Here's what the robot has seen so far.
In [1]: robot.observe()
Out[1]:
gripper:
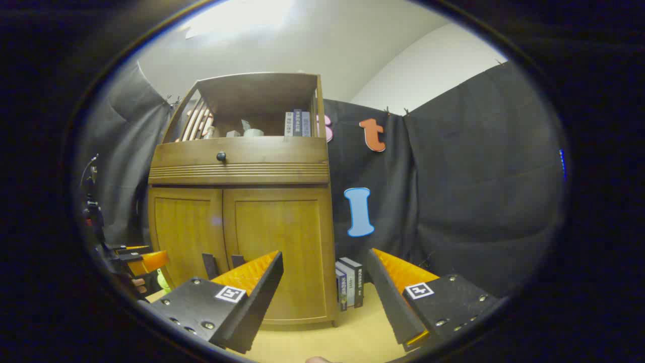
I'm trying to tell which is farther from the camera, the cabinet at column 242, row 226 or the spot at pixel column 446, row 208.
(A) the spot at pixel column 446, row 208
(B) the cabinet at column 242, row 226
(A) the spot at pixel column 446, row 208
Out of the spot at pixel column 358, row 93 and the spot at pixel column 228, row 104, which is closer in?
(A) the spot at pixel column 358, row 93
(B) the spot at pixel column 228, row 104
(B) the spot at pixel column 228, row 104
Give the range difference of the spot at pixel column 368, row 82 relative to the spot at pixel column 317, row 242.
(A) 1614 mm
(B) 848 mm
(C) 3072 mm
(A) 1614 mm
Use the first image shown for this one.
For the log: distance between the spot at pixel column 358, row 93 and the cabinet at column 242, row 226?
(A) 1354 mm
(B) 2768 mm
(B) 2768 mm
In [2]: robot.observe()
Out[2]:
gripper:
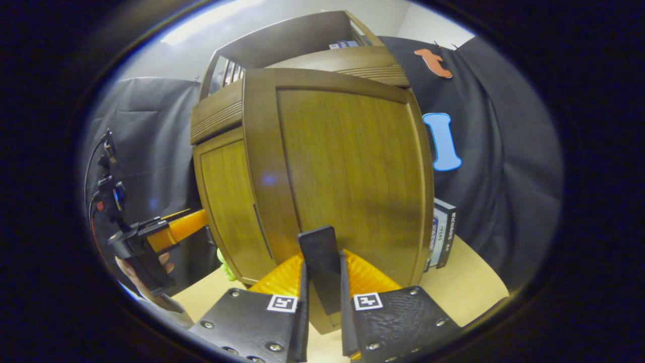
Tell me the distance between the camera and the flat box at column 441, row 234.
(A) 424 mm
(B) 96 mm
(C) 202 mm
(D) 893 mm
(A) 424 mm
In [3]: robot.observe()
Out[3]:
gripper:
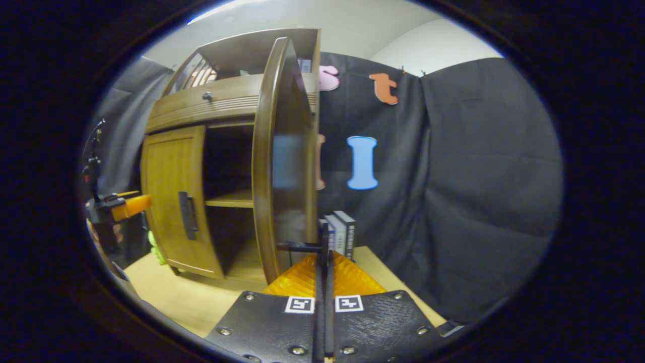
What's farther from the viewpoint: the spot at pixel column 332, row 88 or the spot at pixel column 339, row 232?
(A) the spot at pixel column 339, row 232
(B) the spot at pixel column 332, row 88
(B) the spot at pixel column 332, row 88
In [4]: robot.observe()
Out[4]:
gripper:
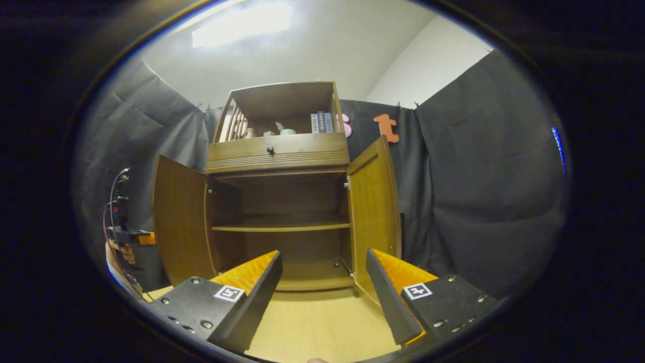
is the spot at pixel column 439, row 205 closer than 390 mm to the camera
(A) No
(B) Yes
(A) No
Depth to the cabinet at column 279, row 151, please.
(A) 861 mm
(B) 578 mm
(B) 578 mm
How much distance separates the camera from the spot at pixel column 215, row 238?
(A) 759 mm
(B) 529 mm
(B) 529 mm
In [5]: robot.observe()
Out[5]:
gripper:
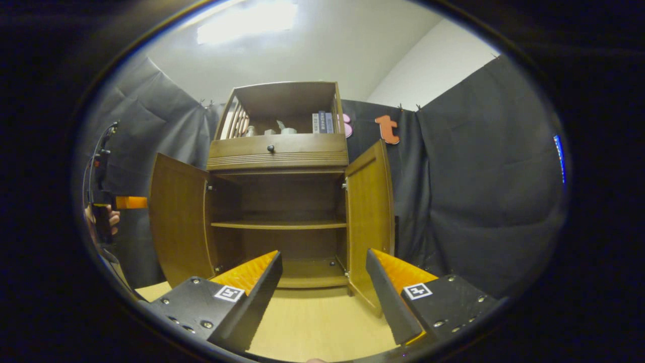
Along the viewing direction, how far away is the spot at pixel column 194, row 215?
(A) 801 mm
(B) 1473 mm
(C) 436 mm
(C) 436 mm
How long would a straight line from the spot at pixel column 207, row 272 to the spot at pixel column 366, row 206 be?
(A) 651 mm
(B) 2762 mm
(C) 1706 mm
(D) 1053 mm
(A) 651 mm
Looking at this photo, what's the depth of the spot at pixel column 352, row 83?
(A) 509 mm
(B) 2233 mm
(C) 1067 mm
(B) 2233 mm
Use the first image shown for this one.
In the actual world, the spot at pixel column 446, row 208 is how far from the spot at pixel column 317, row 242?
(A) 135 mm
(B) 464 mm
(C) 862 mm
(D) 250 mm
(C) 862 mm
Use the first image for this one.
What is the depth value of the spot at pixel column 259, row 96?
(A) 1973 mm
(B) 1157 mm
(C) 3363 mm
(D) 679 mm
(D) 679 mm
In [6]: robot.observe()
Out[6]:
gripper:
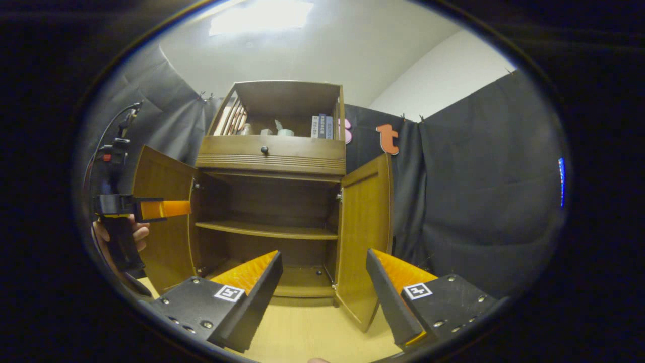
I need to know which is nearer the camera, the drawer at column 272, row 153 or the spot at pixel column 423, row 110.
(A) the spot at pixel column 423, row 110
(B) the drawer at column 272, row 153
(B) the drawer at column 272, row 153
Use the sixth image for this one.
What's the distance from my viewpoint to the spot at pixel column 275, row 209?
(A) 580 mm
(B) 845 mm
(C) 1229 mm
(B) 845 mm
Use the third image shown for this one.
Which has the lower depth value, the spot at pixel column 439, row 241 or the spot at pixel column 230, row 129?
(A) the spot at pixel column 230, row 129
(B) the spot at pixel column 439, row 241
(A) the spot at pixel column 230, row 129
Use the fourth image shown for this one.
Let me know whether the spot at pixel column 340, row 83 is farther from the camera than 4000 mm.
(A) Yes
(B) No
(B) No
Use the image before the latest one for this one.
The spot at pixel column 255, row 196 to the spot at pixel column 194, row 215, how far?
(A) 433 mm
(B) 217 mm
(A) 433 mm
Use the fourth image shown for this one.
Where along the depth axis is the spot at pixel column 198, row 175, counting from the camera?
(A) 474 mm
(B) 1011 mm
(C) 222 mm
(A) 474 mm
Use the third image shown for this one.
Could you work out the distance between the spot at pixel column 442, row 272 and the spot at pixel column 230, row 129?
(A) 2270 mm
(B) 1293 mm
(B) 1293 mm
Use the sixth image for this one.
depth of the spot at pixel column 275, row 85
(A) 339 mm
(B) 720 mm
(B) 720 mm
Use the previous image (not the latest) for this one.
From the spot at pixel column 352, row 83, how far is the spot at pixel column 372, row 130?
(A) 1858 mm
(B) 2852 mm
(A) 1858 mm
